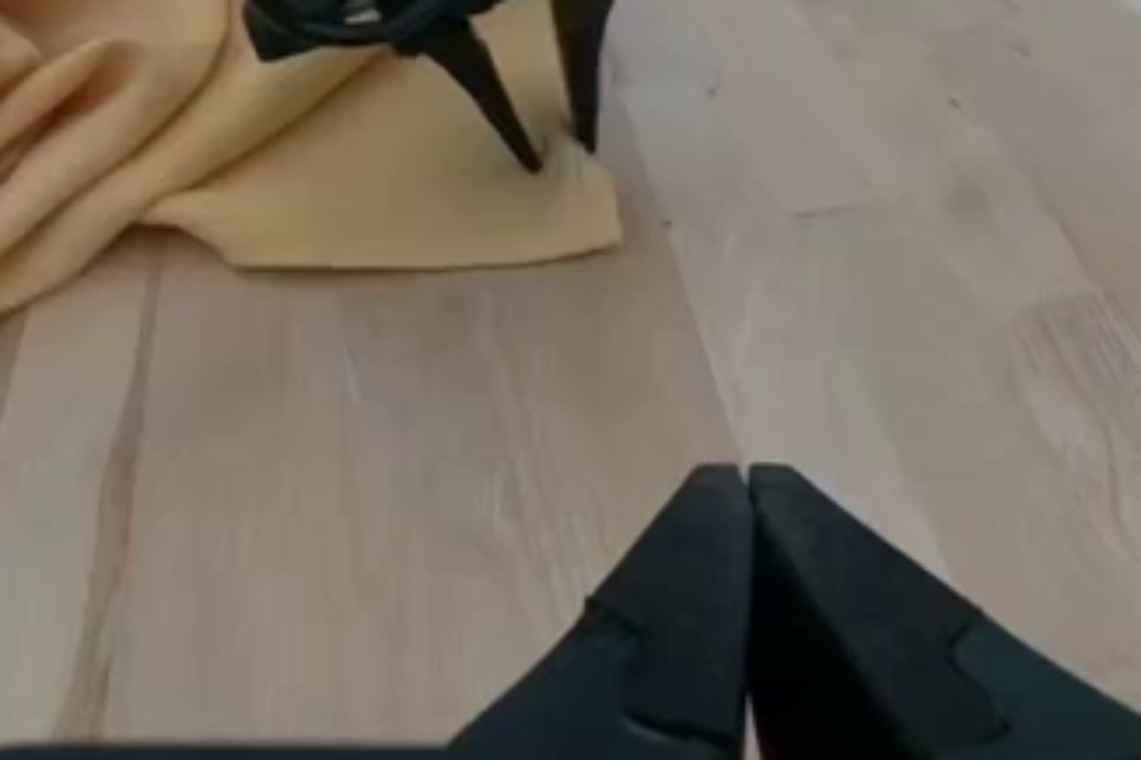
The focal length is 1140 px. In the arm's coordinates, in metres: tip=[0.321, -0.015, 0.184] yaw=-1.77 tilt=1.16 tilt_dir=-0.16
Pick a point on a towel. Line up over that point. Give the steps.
Towel: pixel (47, 92)
Going straight down, the gripper lands: below the image
Error right in the image: about -0.253 m
Error up in the image: about 0.303 m
Image right, in the arm's axes = (cos(yaw), sin(yaw)) = (cos(-1.77), sin(-1.77)) = (-0.198, -0.980)
Image up, in the arm's axes = (-sin(yaw), cos(yaw)) = (0.980, -0.198)
Move = error right * image right + error up * image up = -0.253 * (-0.198, -0.980) + 0.303 * (0.980, -0.198) = (0.347, 0.188) m
Goal = tip + move = (0.321, -0.015) + (0.347, 0.188) = (0.668, 0.173) m
Distance to move = sqrt(0.347^2 + 0.188^2) = 0.395 m
Lined up before the move (within 0.02 m)? 0.395 >= 0.02, so no
